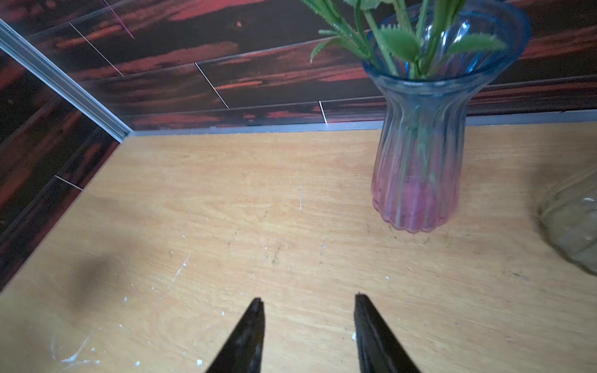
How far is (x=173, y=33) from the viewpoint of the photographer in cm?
40.5

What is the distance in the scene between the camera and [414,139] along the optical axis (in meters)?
0.192

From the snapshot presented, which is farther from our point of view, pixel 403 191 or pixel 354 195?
pixel 354 195

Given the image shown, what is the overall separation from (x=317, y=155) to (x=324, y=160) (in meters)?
0.021

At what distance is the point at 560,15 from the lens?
24.2cm

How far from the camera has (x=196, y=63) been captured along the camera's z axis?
0.444 meters

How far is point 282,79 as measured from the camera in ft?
1.377

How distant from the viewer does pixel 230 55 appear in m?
0.410

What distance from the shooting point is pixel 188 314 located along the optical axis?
342 mm

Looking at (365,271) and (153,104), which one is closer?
(365,271)

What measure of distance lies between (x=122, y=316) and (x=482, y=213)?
0.560 m

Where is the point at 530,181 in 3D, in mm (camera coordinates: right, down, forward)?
(306, -7, 286)

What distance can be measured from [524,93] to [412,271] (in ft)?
0.982

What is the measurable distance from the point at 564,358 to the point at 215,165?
557 millimetres

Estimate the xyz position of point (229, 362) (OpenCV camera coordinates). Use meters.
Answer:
(-0.020, 0.048, 0.067)

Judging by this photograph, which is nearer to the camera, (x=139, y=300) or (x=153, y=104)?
(x=139, y=300)

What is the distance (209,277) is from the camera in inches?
14.27

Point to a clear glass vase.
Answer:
(582,231)
